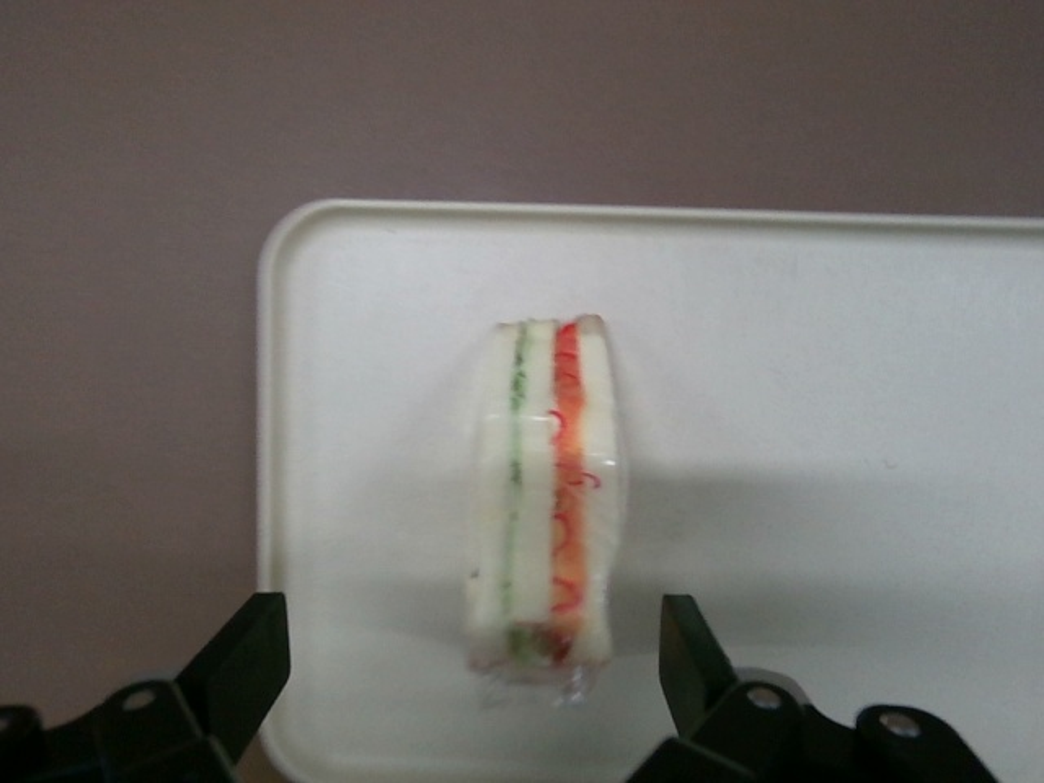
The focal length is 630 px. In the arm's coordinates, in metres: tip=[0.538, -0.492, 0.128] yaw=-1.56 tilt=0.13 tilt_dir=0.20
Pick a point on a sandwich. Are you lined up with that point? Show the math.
Sandwich: at (545, 488)
Going straight down, the gripper lands at: (491, 558)
Offset right in the picture ≈ 0.018 m
Offset up in the picture ≈ 0.021 m
Picture right, in the arm's axes = (cos(yaw), sin(yaw)) = (cos(-1.56), sin(-1.56)) = (0.011, -1.000)
Picture up, in the arm's axes = (-sin(yaw), cos(yaw)) = (1.000, 0.011)
Move = offset right × picture right + offset up × picture up = 0.018 × (0.011, -1.000) + 0.021 × (1.000, 0.011) = (0.021, -0.018) m
Target = tip + move = (0.538, -0.492) + (0.021, -0.018) = (0.559, -0.510) m
Length of the move = √(0.021² + (-0.018)²) = 0.028 m
Lined up (within 0.02 m)? 0.028 ≥ 0.02, so no
